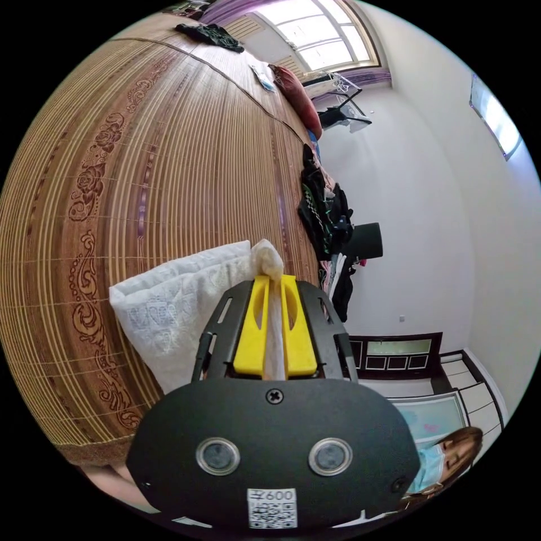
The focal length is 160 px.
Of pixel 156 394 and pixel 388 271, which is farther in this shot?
pixel 388 271

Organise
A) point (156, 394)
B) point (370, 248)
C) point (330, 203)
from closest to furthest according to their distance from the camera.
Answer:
point (156, 394) → point (330, 203) → point (370, 248)

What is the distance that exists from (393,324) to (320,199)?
396.5cm

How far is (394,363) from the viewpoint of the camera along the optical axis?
3.112 metres

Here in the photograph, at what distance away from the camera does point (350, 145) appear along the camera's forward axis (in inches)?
118.31

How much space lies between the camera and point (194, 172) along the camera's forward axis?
0.332 metres

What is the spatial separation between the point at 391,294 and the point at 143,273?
4.319m

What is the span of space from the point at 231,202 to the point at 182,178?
0.166 meters

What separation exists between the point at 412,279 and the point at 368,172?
2772 mm

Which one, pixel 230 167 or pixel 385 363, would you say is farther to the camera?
pixel 385 363

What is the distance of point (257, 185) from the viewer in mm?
551

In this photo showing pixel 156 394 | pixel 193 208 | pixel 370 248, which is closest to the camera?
pixel 156 394

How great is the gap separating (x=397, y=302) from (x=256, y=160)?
164.79 inches

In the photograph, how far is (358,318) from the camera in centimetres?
373.0

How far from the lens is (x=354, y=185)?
325.5 cm

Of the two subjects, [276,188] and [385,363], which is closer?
[276,188]

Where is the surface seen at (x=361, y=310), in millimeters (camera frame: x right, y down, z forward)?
(2236, 900, 3679)

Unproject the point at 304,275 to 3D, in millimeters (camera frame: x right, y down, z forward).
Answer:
(149, -2, 794)

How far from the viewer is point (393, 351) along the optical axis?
3.216 metres

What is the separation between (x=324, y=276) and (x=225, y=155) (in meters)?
0.831

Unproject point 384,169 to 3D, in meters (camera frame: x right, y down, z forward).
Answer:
(2.655, -2.555, 2.773)

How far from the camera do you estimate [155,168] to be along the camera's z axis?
0.243 metres

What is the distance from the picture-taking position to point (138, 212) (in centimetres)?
22.7
